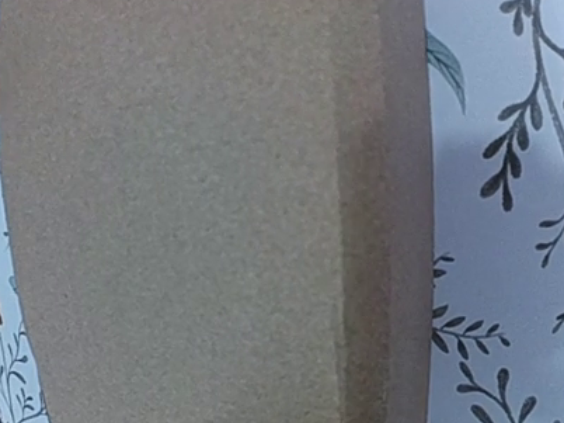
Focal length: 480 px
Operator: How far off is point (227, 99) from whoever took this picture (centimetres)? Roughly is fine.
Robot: Approximately 7 cm
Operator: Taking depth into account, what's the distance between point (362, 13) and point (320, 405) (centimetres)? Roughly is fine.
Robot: Approximately 6 cm
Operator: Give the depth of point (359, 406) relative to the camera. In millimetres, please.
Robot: Approximately 67 mm
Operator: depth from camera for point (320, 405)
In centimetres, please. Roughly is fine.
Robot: Approximately 7 cm
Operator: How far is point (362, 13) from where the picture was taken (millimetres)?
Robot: Approximately 63 mm
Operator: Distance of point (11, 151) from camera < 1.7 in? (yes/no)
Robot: No
